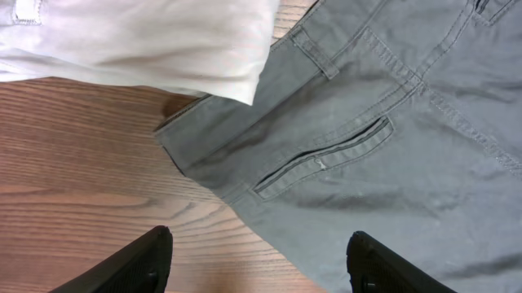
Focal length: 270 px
how far is the waistband away from the gripper tips
=> 155 millimetres
Please tell me how far I should go up or down in the end effector's frame to center on the cream garment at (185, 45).
=> up 56 millimetres
How much reach is still needed along the approach axis to get level with the cream garment?
=> 109 millimetres
My fingers vs the cream garment: how far apart, left to right?
=> left 48 millimetres
